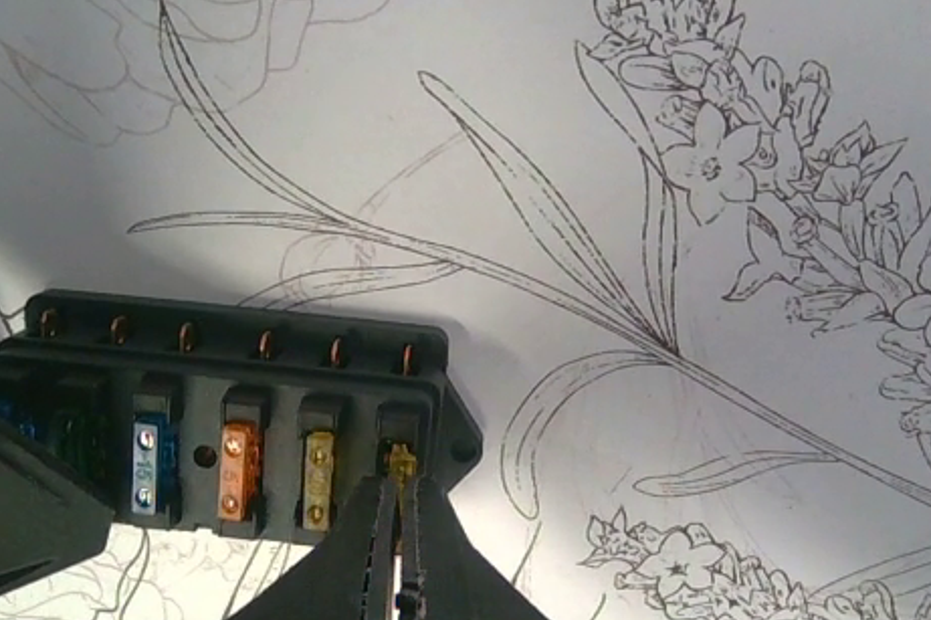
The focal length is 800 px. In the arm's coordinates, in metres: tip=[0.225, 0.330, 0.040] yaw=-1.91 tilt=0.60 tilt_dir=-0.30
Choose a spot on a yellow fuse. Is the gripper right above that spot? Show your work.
Yellow fuse: at (316, 477)
Spot straight below the gripper: (381, 468)
Error right in the picture ~ -0.013 m
Error up in the picture ~ -0.001 m
Picture right, in the arm's axes = (cos(yaw), sin(yaw)) = (cos(-1.91), sin(-1.91)) = (-0.333, -0.943)
Picture up, in the arm's axes = (-sin(yaw), cos(yaw)) = (0.943, -0.333)
Move = error right * picture right + error up * picture up = -0.013 * (-0.333, -0.943) + (-0.001) * (0.943, -0.333) = (0.003, 0.013) m
Goal = tip + move = (0.225, 0.330) + (0.003, 0.013) = (0.228, 0.343) m
Distance to move = sqrt(0.003**2 + 0.013**2) = 0.013 m
Lined up (within 0.02 m)? 0.013 < 0.02, so yes
